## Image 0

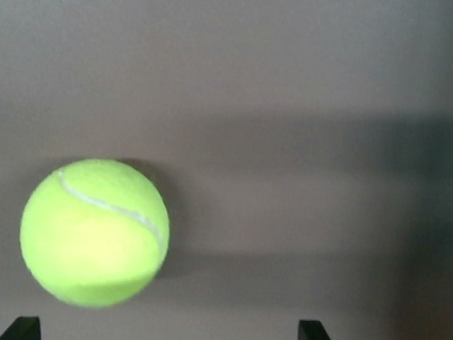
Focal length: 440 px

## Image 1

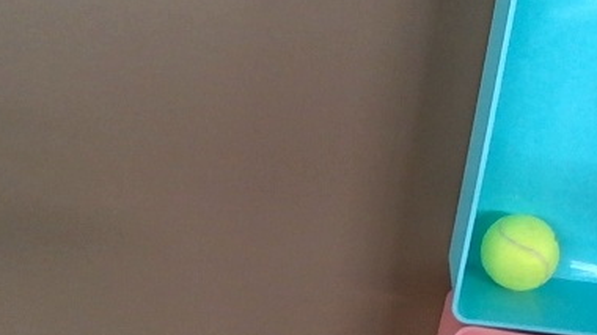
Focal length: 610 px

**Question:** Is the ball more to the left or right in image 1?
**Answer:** right

